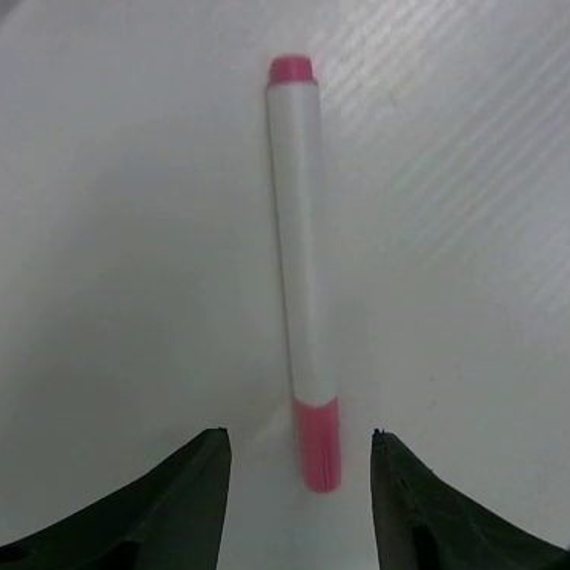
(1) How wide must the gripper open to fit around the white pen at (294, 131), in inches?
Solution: 0.5 in
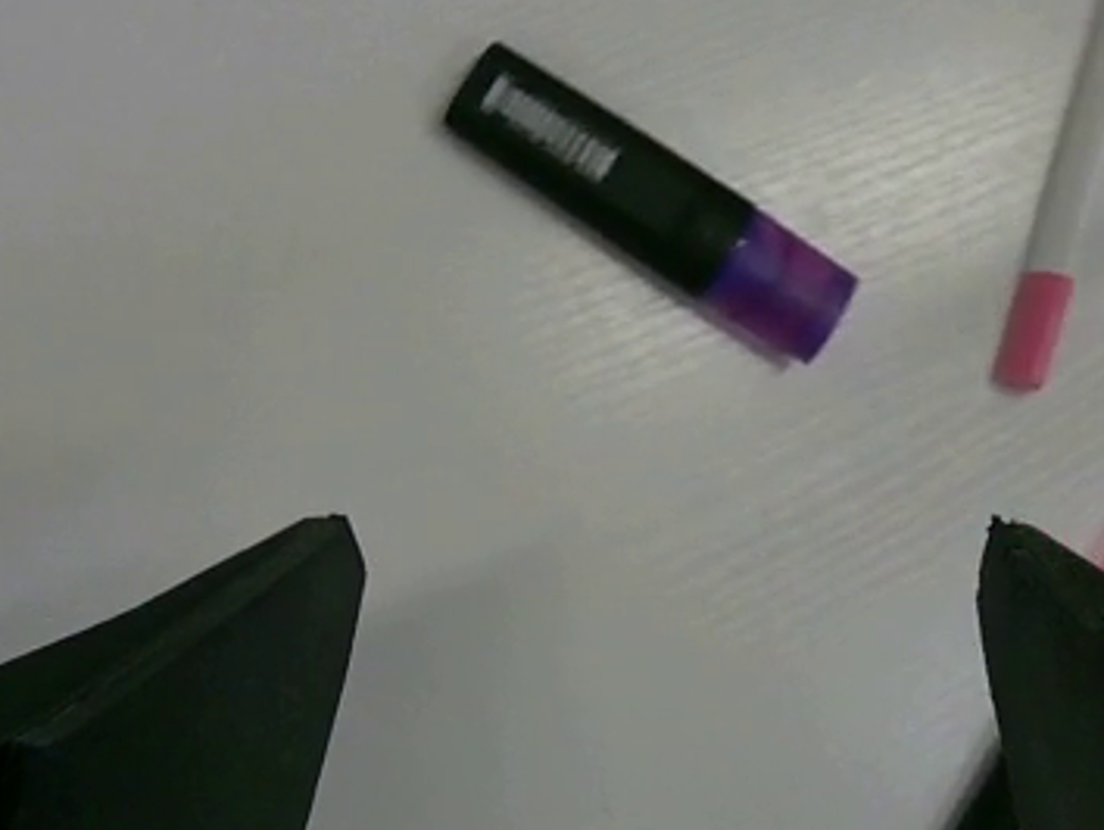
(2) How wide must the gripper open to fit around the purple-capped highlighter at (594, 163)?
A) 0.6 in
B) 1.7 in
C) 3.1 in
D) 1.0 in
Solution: D
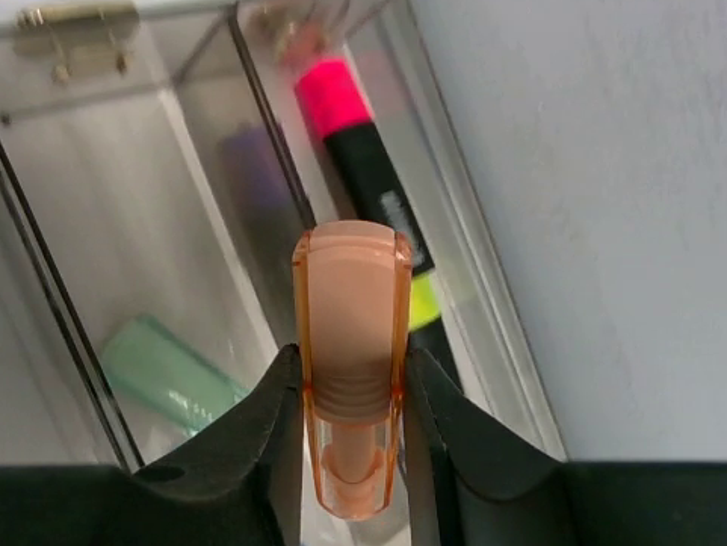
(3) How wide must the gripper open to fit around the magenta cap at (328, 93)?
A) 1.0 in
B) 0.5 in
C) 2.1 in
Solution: A
